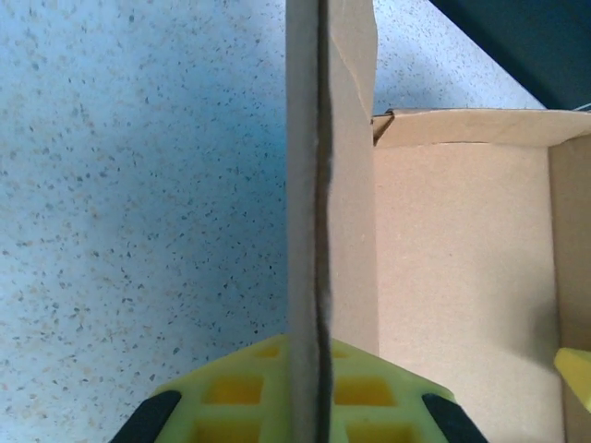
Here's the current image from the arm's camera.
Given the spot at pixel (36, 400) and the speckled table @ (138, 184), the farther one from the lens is the speckled table @ (138, 184).
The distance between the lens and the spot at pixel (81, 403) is 18.6 cm.
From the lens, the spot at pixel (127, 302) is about 20.6 cm away.
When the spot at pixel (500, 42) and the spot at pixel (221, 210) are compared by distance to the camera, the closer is the spot at pixel (221, 210).
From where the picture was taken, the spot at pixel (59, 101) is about 20.5 cm away.
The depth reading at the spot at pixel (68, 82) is 20.9 cm.
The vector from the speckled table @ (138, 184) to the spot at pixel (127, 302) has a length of 7.1 cm.
